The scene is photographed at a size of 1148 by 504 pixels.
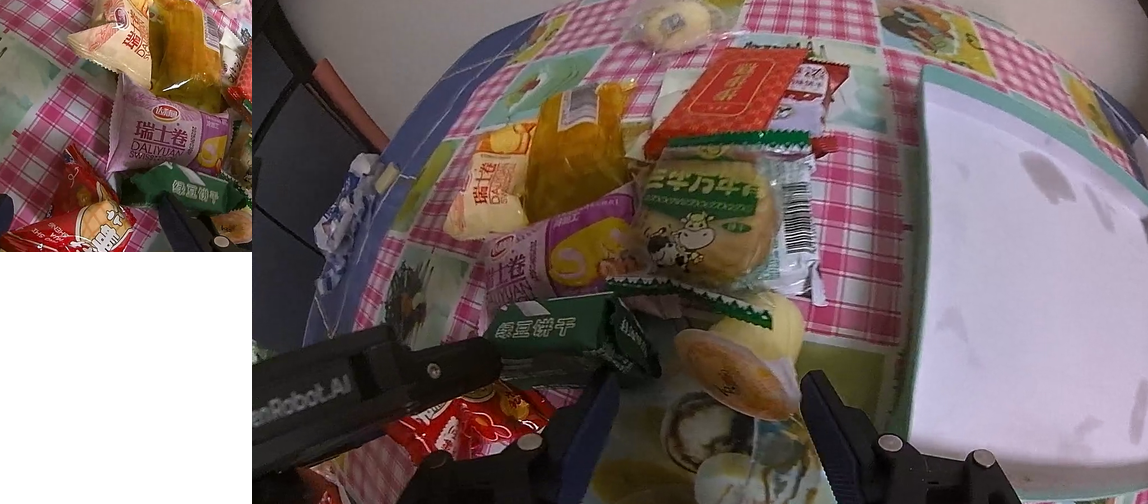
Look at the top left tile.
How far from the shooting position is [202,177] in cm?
12.4

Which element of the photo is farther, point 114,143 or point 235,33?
point 235,33

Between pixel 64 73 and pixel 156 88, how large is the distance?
6.0 cm

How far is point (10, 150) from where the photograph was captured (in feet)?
0.374

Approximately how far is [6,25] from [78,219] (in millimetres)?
134

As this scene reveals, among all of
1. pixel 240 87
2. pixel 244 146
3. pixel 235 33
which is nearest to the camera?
pixel 244 146

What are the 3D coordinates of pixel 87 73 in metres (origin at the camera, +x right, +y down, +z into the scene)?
(-0.025, -0.035, 0.142)

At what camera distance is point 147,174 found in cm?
11.7

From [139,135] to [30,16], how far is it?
0.113 metres

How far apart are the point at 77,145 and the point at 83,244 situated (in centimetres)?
6.3

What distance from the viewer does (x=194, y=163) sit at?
13.0cm

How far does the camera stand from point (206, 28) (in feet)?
0.452

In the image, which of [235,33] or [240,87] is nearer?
[240,87]

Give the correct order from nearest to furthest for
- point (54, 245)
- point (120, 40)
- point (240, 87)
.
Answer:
1. point (54, 245)
2. point (120, 40)
3. point (240, 87)

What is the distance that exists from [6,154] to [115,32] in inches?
3.69

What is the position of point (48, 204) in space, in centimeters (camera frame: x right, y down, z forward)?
(-4.4, 4.6, 11.7)

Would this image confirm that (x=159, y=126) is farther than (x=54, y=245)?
Yes

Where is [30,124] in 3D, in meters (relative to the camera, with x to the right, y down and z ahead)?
(-0.057, -0.002, 0.122)

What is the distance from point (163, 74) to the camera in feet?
0.463

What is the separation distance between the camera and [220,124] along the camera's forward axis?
0.139m

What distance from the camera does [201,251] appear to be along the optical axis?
70 millimetres

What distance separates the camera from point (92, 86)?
14.1 cm

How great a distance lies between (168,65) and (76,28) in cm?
7.0
